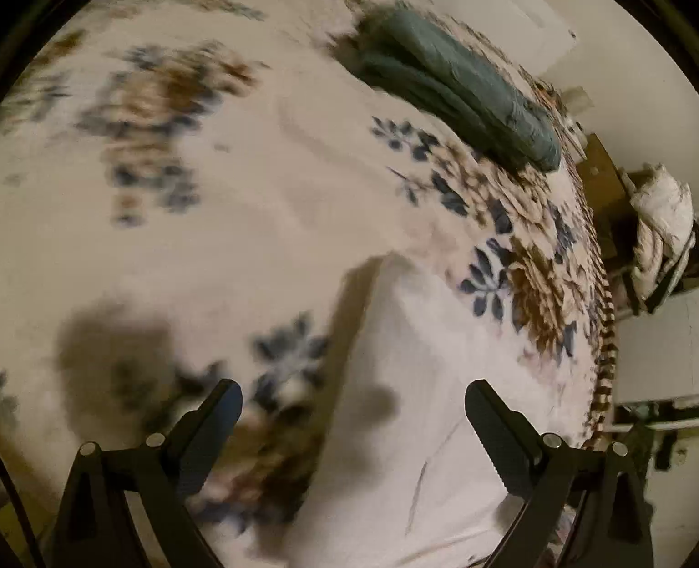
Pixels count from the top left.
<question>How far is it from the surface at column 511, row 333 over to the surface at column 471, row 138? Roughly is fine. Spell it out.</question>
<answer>two hundred eighty-one millimetres</answer>
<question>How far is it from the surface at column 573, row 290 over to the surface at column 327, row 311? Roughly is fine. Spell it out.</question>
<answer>four hundred fifty-one millimetres</answer>
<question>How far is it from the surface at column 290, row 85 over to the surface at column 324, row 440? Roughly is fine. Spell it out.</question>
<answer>three hundred seventy-eight millimetres</answer>
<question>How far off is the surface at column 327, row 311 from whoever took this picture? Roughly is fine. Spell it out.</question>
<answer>two hundred twenty millimetres</answer>
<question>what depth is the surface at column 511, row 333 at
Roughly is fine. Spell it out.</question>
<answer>two hundred ninety-four millimetres</answer>
